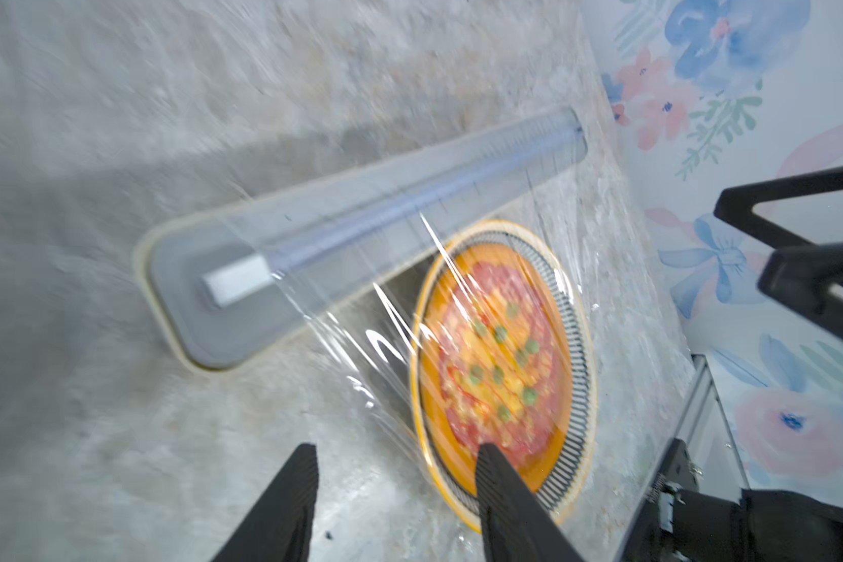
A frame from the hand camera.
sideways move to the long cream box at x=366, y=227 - Left: 1.5 cm
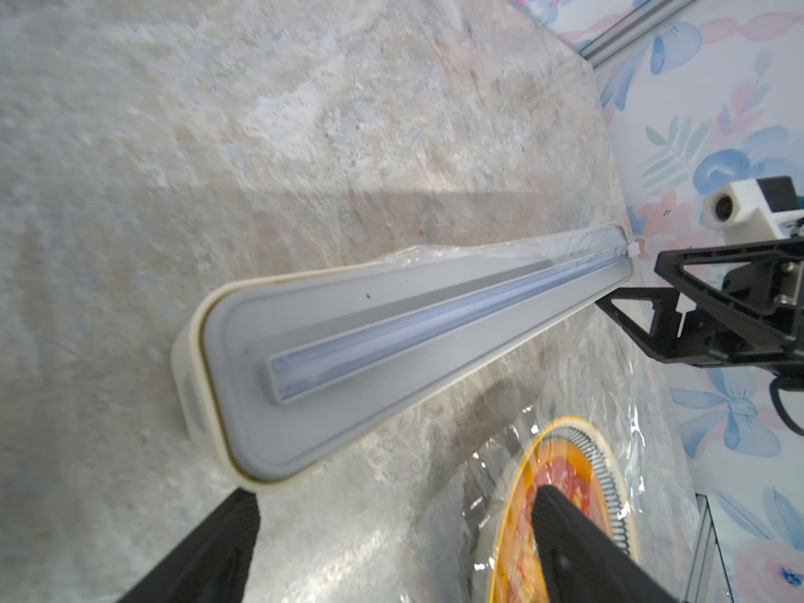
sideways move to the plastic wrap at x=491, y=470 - Right: 6.4 cm
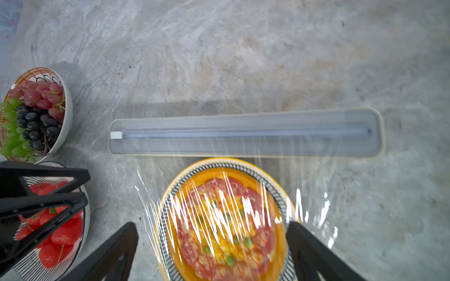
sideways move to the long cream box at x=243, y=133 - Right: 3.4 cm
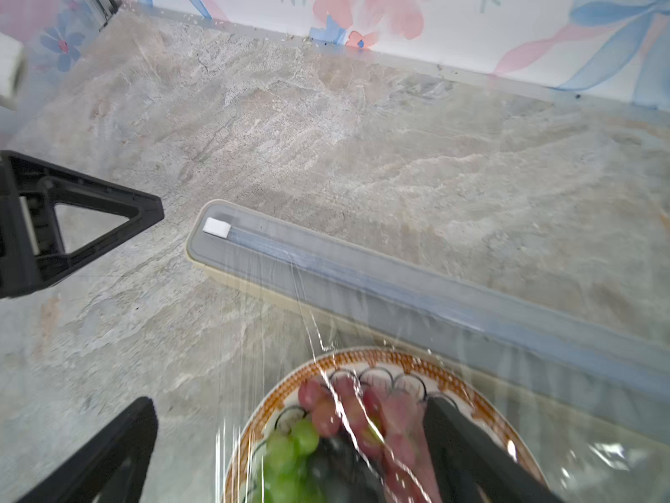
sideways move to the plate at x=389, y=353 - Right: 6.8 cm
